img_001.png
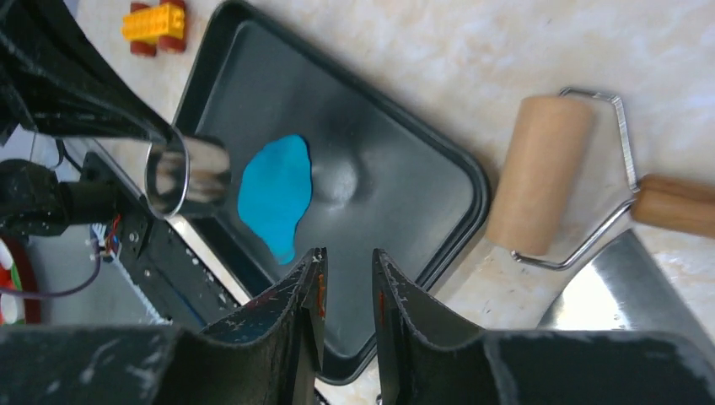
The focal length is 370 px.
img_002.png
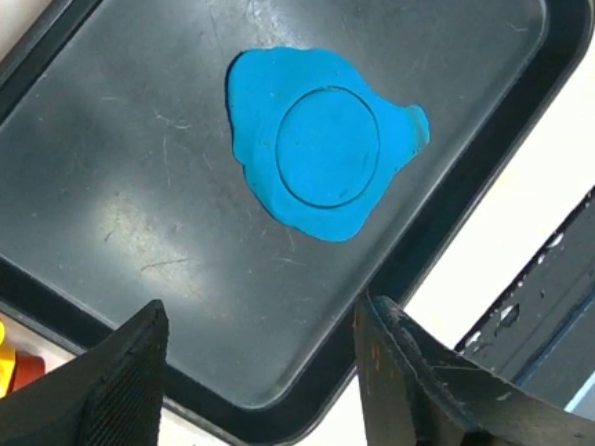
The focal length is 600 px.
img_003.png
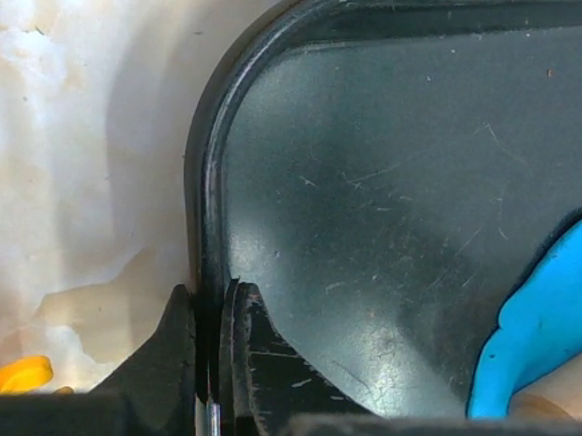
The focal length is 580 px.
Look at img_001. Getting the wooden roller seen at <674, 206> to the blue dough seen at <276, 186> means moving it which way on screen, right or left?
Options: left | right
left
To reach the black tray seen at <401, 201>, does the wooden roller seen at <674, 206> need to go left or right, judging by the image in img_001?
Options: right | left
left
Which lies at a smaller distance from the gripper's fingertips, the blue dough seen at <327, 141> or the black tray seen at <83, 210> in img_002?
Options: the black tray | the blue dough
the black tray
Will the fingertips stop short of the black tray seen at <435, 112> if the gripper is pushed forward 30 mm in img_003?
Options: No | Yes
Yes
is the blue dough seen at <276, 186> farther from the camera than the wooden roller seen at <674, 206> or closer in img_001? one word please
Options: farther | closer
farther
